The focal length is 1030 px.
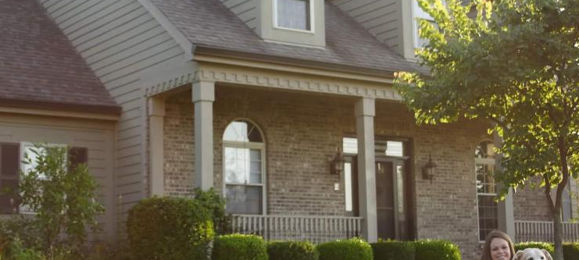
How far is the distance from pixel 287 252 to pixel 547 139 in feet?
14.6

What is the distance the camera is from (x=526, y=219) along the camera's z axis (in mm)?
23490

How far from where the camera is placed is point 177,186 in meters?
18.5

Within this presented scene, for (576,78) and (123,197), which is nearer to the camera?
(576,78)

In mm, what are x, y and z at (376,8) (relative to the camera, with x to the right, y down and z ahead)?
(1798, -2513, 21391)

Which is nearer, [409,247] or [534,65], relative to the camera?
[534,65]

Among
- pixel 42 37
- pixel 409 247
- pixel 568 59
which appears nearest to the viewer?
pixel 568 59

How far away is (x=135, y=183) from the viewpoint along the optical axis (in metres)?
18.6

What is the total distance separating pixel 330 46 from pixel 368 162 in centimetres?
247

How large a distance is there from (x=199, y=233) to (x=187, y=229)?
201 mm

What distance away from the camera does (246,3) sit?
18.9 meters

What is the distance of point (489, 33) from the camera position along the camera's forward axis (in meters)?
13.6

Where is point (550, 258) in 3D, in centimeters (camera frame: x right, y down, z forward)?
(198, 98, 791)

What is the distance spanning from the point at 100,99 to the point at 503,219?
8.22 m

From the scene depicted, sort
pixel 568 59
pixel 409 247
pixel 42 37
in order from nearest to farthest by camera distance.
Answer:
pixel 568 59, pixel 409 247, pixel 42 37

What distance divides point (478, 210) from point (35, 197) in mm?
10708

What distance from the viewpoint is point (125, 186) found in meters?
18.9

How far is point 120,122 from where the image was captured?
19199 millimetres

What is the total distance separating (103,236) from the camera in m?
18.8

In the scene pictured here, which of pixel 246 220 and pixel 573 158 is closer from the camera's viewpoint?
pixel 573 158

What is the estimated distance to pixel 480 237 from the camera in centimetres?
2286

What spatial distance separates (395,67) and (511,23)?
18.8ft

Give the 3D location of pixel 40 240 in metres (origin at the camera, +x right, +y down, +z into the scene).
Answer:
(-3.84, 1.70, 15.76)
